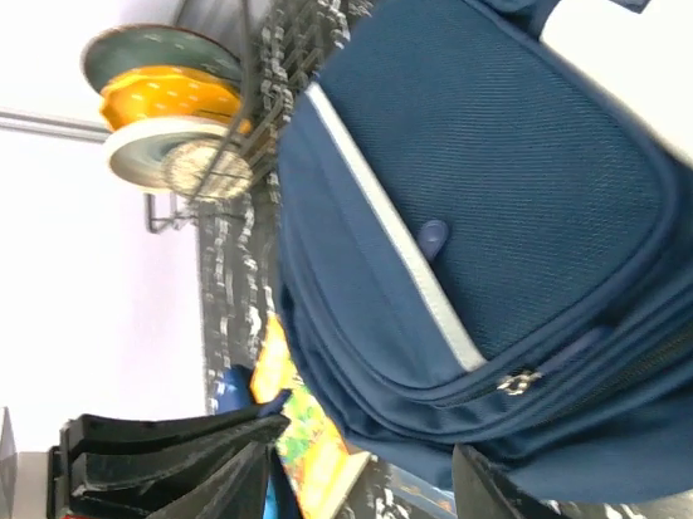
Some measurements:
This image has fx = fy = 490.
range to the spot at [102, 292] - 82.1 cm
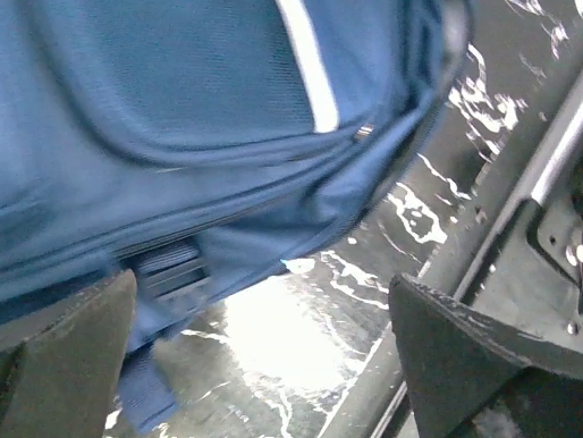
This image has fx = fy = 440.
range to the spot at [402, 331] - 13.7 cm
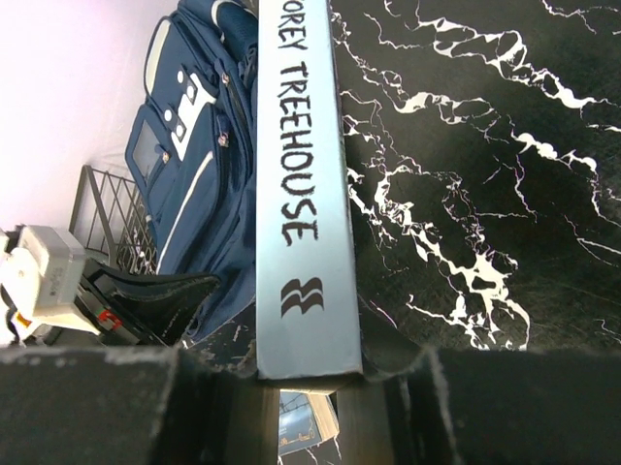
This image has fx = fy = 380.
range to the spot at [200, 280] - 35.5 cm
